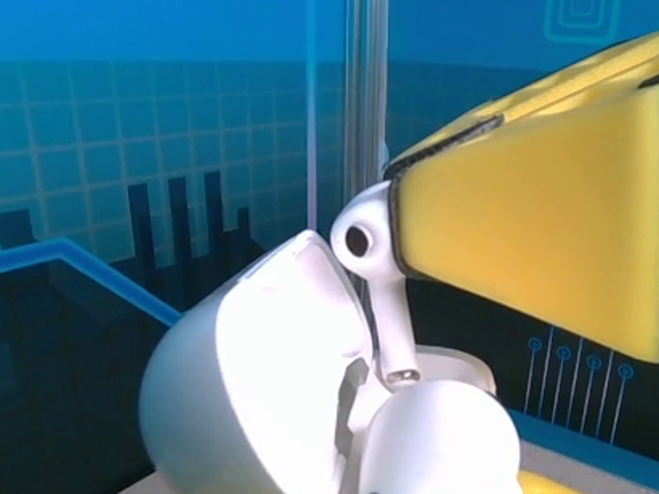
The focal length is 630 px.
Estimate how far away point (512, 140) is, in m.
0.079
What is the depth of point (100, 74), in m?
0.515
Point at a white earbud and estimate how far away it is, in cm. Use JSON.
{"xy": [441, 454], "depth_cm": 5.6}
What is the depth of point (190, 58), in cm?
58.2
